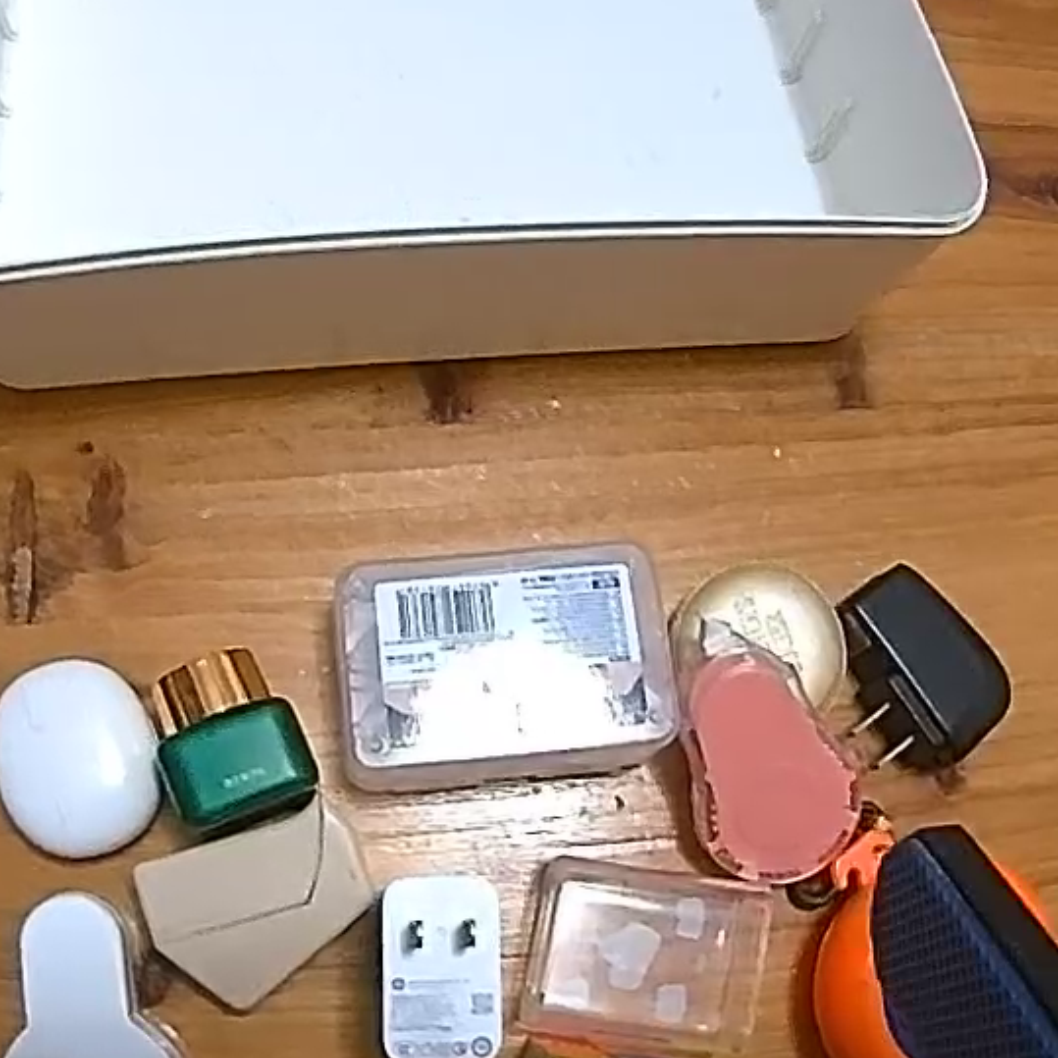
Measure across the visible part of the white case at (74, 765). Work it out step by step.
Physical size ≈ 5.3 cm
Edges: (65, 659), (82, 861)
Size in the image = √((82 − 65)² + (861 − 659)²) = 203 px
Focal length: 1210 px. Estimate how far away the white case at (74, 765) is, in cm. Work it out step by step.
Depth = focal length × physical size ÷ size in the image = 1210 × 5.3 ÷ 203 = 31.6 cm
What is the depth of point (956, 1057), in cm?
8.6
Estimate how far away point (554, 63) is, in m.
0.400
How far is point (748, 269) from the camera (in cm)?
31.1
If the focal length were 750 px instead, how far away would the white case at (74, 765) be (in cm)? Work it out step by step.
Depth = focal length × physical size ÷ size in the image = 750 × 5.3 ÷ 203 = 19.6 cm
